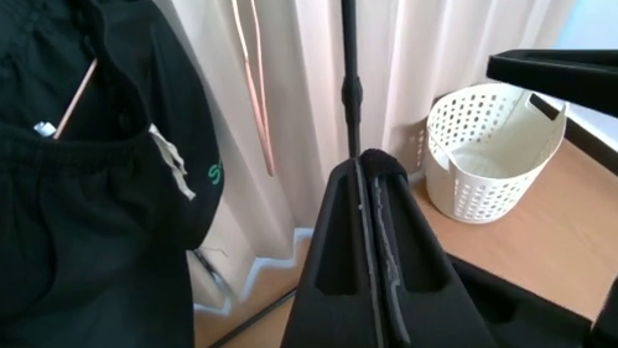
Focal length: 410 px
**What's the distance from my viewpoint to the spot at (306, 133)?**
99.1 cm

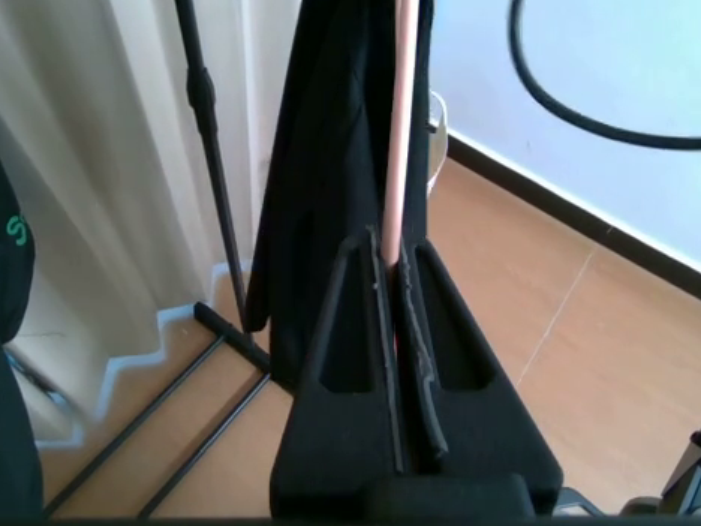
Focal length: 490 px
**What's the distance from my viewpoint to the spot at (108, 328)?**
110.6 cm

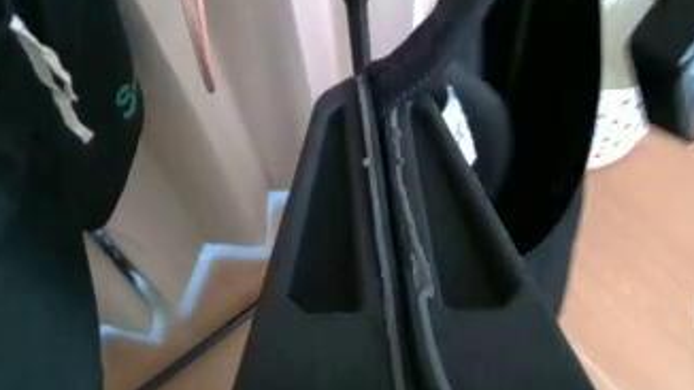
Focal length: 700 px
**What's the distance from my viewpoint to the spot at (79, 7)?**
65.5 cm

